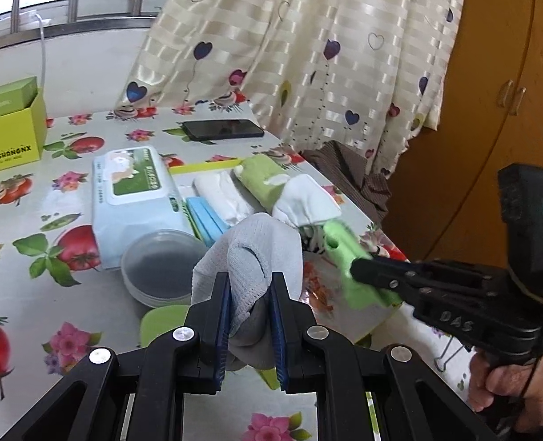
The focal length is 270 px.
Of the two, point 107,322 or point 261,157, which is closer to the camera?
point 107,322

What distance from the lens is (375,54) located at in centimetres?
65.0

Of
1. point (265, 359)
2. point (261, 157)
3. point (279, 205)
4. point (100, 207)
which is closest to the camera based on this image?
point (265, 359)

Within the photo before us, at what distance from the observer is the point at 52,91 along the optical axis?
0.40 m

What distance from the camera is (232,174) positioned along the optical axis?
0.37m

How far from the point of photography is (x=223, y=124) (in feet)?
1.78

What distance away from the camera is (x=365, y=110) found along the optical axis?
0.79 m

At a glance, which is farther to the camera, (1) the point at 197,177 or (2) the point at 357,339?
(1) the point at 197,177

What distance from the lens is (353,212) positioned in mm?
407

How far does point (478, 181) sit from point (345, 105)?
0.54 meters

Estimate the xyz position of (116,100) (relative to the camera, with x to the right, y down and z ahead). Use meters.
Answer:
(-0.342, -0.270, 0.498)

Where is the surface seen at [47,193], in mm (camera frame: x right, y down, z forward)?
(-304, -35, 281)

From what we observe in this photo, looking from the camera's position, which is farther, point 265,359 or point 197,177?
point 197,177

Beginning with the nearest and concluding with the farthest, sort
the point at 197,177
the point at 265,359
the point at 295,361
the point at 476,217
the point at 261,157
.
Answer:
1. the point at 295,361
2. the point at 265,359
3. the point at 197,177
4. the point at 261,157
5. the point at 476,217

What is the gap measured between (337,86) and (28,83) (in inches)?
31.09

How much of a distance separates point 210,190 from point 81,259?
0.17 m

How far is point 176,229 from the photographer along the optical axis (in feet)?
0.77

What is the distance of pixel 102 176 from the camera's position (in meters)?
0.24

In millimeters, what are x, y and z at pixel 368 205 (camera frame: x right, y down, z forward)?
(259, -39, 695)

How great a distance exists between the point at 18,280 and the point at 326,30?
0.73 meters

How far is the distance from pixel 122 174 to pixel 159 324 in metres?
0.17

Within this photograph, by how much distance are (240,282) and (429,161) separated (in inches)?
39.73

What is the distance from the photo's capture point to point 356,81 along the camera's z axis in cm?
72.7
